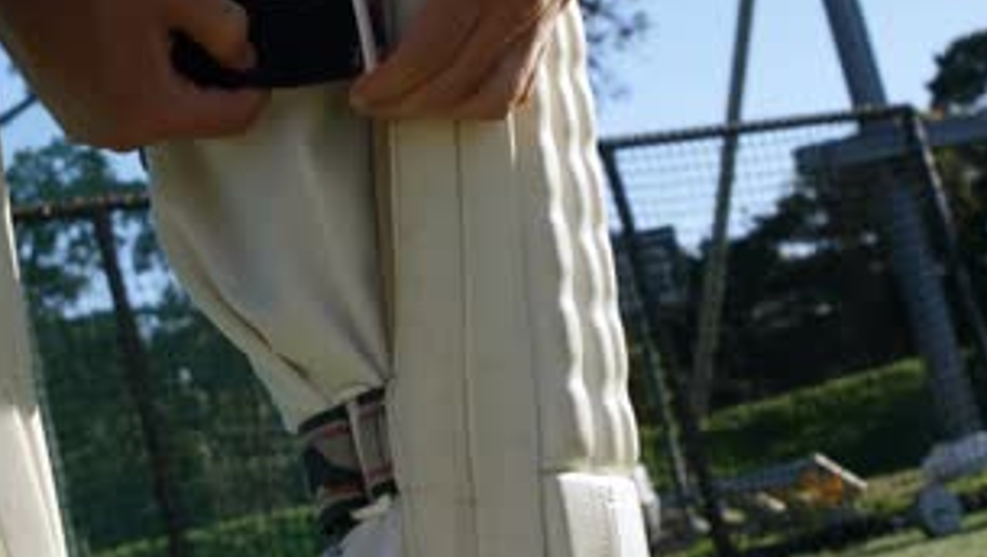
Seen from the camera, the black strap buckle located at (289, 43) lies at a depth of 1.218 m.
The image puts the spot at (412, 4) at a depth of 1.191 m.
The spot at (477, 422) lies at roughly 1.154 m from the camera.
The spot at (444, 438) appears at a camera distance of 1.157 m.
